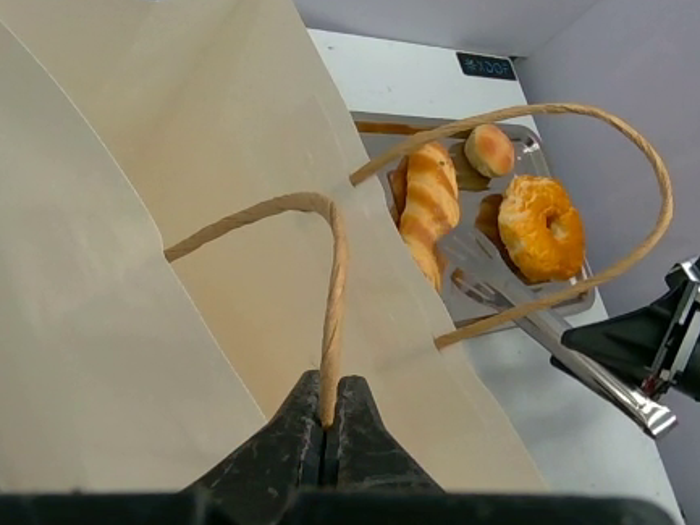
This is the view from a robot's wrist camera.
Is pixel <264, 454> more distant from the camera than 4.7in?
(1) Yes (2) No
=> (2) No
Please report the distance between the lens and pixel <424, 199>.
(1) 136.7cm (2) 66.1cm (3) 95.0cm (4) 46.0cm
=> (2) 66.1cm
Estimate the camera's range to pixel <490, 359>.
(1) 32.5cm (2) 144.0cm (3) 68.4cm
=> (3) 68.4cm
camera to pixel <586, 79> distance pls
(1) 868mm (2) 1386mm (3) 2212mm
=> (1) 868mm
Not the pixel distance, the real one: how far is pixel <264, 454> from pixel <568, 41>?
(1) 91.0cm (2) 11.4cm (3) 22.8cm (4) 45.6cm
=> (1) 91.0cm
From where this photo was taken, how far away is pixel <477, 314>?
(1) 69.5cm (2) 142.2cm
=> (1) 69.5cm
